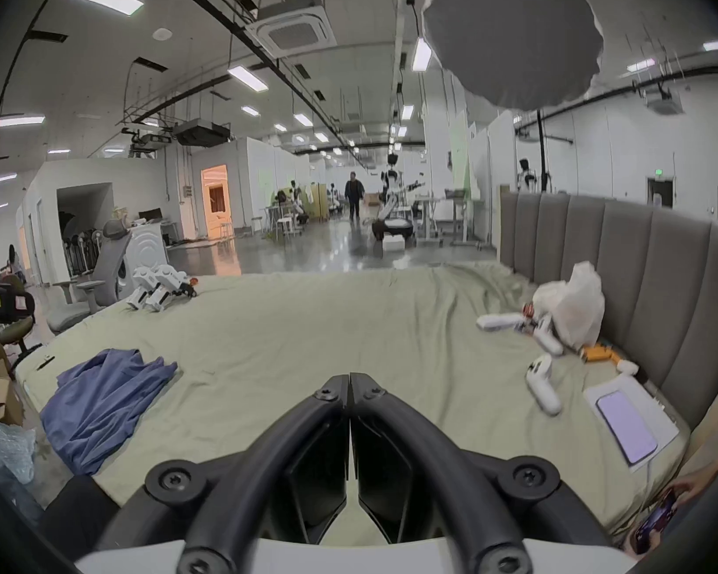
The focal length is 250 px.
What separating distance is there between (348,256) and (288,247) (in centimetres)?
164.2

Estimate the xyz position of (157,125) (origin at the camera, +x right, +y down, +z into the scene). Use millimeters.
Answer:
(-5914, -4587, 4592)

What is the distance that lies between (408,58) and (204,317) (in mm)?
7511

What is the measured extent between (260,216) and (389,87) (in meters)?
5.714

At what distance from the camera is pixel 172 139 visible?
537.0 cm

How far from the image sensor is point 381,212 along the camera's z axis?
421.2cm

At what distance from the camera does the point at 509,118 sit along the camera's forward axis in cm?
192.6

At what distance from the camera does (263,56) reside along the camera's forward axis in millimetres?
2908

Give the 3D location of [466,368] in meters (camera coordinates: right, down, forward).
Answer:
(0.225, 0.173, 0.478)

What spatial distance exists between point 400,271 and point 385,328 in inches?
19.36

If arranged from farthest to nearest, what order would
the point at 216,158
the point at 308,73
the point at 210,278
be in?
the point at 216,158 → the point at 308,73 → the point at 210,278

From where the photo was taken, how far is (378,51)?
4.534 meters

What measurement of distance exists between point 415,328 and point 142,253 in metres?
2.976

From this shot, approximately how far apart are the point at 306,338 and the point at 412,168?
7.276 metres

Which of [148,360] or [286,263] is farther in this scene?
[286,263]

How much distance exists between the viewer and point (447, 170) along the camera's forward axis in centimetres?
529.1

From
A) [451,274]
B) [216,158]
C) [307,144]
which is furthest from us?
[307,144]

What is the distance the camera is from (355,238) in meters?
4.695

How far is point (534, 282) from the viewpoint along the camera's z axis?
0.791 meters

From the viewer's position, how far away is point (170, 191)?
592.8cm

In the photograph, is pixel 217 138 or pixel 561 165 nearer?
pixel 217 138

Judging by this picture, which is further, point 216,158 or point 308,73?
point 216,158

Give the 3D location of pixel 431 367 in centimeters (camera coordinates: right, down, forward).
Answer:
(15.3, 17.1, 49.7)
